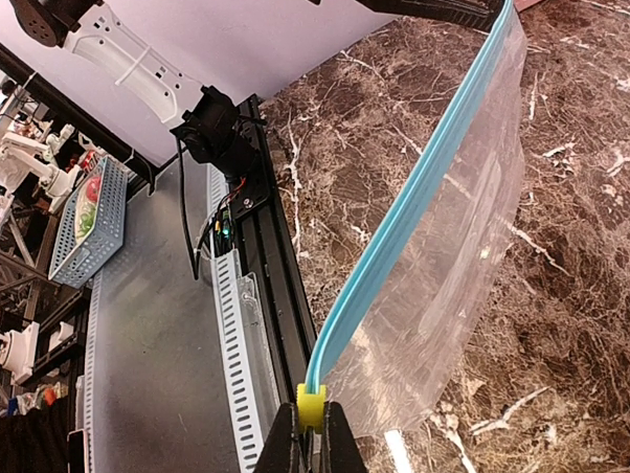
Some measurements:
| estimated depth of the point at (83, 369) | 57.1 centimeters |
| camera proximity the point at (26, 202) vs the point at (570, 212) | the point at (570, 212) |
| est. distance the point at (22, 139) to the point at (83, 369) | 87.0 centimeters |
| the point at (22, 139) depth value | 90.9 centimeters |
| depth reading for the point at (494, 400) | 24.5 centimeters |
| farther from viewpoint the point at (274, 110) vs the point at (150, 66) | the point at (274, 110) |
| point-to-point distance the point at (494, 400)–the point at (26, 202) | 405.2 centimeters |
